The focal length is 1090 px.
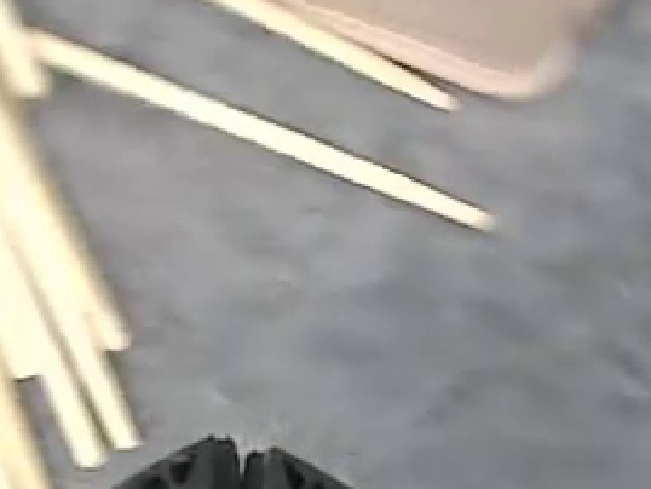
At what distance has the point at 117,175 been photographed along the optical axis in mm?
253

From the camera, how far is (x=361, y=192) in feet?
0.86

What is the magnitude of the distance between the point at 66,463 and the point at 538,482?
0.354 ft

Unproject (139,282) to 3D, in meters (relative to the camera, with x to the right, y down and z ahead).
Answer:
(-0.042, 0.009, 0.248)

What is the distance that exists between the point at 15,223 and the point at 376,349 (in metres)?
0.09

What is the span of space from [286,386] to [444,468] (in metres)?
0.04

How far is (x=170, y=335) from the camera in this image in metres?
0.25

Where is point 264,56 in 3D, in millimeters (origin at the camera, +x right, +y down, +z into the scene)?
(-15, -45, 265)

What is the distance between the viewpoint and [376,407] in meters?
0.25

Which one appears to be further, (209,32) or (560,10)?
(209,32)

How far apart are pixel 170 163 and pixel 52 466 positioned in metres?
0.07

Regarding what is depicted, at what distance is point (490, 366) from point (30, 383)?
106 mm

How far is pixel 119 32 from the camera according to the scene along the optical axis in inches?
10.25

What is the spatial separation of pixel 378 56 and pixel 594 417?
0.10m

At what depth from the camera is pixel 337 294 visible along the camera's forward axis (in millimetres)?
255

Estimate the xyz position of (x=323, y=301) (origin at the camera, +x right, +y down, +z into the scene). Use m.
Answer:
(-0.001, 0.013, 0.254)

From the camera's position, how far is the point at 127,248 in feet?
0.82

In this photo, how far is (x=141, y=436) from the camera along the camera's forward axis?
0.789 ft

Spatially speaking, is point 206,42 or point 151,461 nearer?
point 151,461

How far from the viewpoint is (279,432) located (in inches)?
9.67
